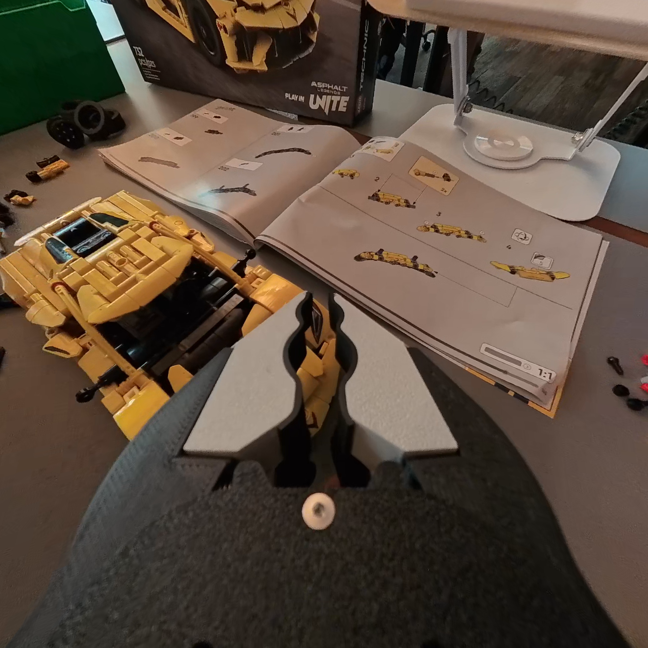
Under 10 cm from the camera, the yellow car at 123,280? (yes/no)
No.

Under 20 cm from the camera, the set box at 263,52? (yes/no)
No.

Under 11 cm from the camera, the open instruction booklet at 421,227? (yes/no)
No.

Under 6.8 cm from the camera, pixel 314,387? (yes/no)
No.

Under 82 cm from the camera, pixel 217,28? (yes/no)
Yes.

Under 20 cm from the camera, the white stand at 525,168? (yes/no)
No.

